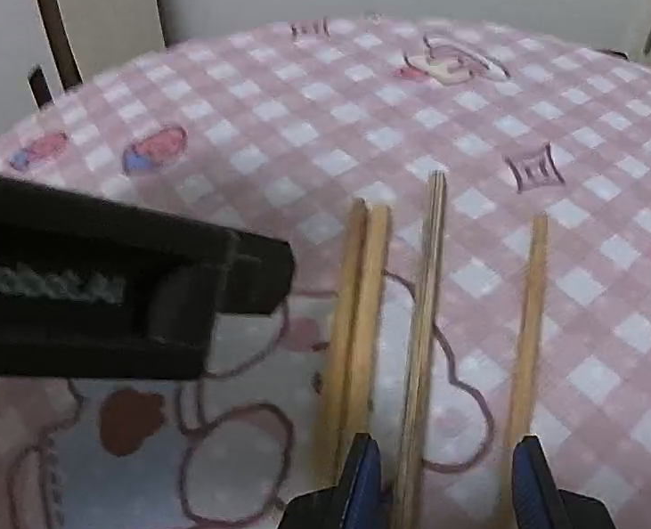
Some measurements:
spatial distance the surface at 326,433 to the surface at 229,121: 5.7 in
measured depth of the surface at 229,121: 9.0 in
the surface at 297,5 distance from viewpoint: 56.1 in
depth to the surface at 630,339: 5.8 in
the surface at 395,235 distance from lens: 7.1 in
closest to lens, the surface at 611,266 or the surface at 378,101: the surface at 611,266
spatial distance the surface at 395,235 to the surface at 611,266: 2.9 in
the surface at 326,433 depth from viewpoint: 5.3 in
